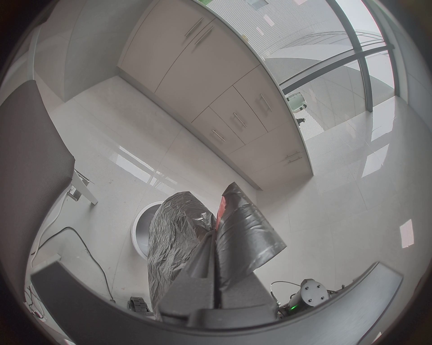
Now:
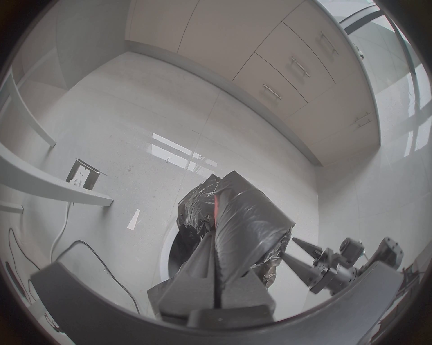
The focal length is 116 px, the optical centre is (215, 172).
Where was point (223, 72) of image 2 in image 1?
[185, 116]
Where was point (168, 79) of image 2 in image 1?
[144, 114]
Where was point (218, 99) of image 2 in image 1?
[179, 135]
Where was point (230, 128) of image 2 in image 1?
[182, 159]
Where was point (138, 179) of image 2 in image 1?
[115, 190]
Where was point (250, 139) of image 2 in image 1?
[197, 168]
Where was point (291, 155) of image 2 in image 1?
[233, 181]
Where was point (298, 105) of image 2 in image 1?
[237, 145]
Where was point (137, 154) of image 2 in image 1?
[116, 172]
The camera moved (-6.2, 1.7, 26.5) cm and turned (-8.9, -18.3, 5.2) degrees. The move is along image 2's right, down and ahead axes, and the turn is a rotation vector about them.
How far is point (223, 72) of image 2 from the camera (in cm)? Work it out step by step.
Match in image 1: (185, 116)
Lens distortion: too large to triangulate
Depth by eye ≈ 54.7 cm
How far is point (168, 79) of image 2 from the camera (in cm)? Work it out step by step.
Match in image 1: (144, 114)
Lens distortion: too large to triangulate
Depth by eye ≈ 52.6 cm
